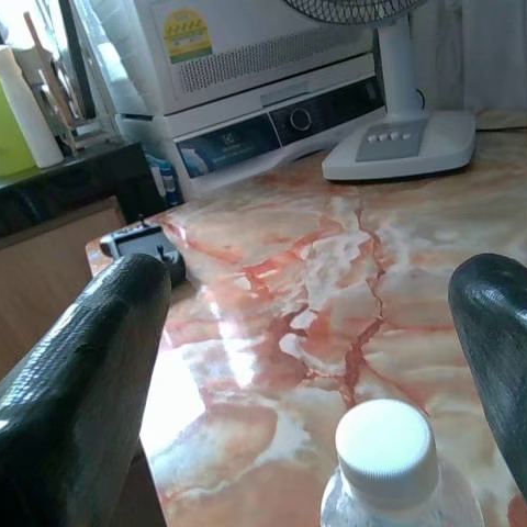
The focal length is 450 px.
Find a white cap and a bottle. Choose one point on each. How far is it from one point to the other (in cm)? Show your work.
White cap: at (385, 449), depth ≈ 12.9 cm
Bottle: at (391, 482), depth ≈ 12.3 cm
Offset in the image plane ≈ 0.7 cm
Depth offset = 12.9 - 12.3 = 0.6 cm
Distance = √(offset in the image plane² + depth offset²) = √(0.7² + 0.6²) = 0.9 cm
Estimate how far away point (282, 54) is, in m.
0.993
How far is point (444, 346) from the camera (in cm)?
35.6
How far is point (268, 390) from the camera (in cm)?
36.3
